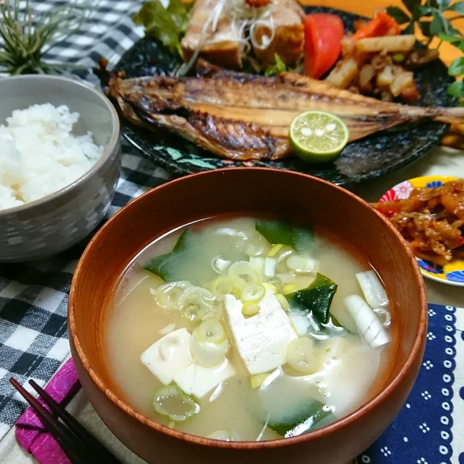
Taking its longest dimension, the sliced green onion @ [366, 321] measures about 2.1 cm.
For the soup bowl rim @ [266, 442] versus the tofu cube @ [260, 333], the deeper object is the tofu cube.
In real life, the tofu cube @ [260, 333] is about 3.0 cm long.
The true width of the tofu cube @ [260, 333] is 2.0 cm.
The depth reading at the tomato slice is 44.8 cm.
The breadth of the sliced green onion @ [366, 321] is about 0.8 cm.
